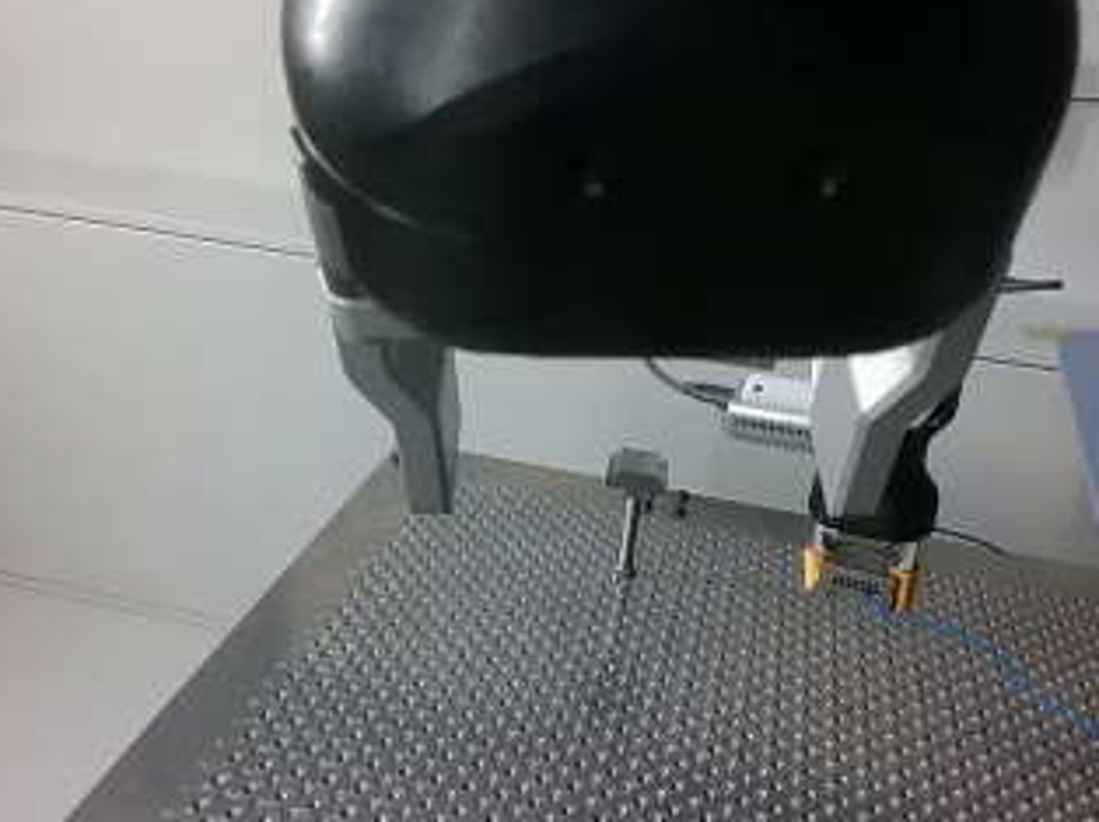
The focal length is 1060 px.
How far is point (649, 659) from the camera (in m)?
0.765
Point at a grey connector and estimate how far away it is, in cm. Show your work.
Position in the image: (768, 414)
Endpoints: (766, 442), (779, 376)
Span in the image = √((779 − 766)² + (442 − 376)²) = 67 px
Physical span ≈ 3.6 cm
Depth = focal length × physical span ÷ span in the image = 1060 × 3.6 ÷ 67 = 57.0 cm
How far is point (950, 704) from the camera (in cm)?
74.9
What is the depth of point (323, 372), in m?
1.560
